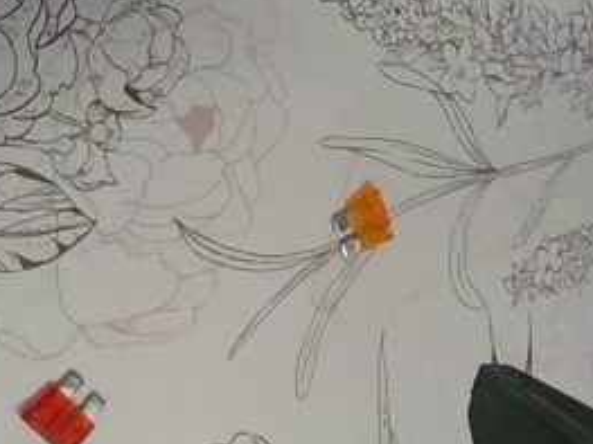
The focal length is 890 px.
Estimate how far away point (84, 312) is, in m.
0.242
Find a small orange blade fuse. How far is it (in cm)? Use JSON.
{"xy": [366, 217], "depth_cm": 29.1}
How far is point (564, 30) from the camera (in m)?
0.329
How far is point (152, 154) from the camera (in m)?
0.244
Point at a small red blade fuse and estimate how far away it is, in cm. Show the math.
Position in the image: (57, 415)
Edge pixels: (42, 389), (87, 434)
Size in the image = sqrt((87 - 42)**2 + (434 - 389)**2) = 64 px
Actual size ~ 1.8 cm
Distance from the camera = focal length * actual size / size in the image = 890 * 1.8 / 64 = 25.0 cm
